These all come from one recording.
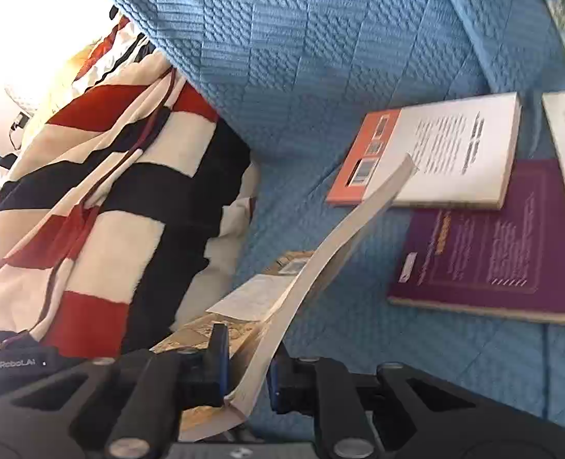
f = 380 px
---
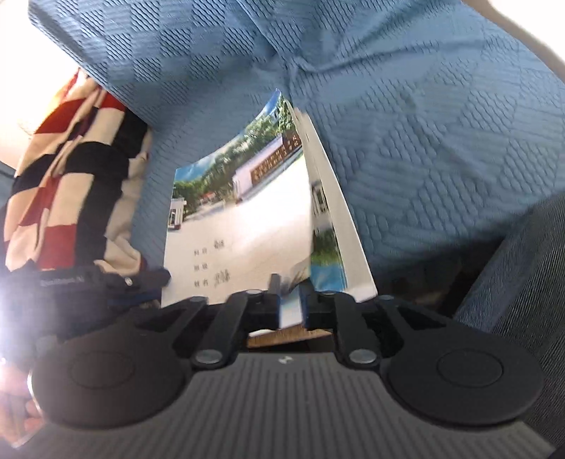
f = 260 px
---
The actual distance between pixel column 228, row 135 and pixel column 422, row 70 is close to 30.7 centimetres.
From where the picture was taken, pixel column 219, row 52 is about 38.3 centimetres away.
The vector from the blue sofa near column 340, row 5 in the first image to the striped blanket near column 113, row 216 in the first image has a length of 36.1 centimetres.
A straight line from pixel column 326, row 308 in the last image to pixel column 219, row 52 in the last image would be 46.7 centimetres long.
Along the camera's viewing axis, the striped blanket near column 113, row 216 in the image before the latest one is 43.5 centimetres out.
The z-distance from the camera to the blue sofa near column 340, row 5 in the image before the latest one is 35.4 centimetres.
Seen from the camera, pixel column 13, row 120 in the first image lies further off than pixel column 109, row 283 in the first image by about 162.4 centimetres.
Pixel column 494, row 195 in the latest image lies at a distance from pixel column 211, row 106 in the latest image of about 46.7 centimetres.
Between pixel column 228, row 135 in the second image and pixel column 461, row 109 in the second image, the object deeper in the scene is pixel column 228, row 135 in the second image.
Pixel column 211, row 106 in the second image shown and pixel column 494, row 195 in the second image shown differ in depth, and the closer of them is pixel column 494, row 195 in the second image shown.
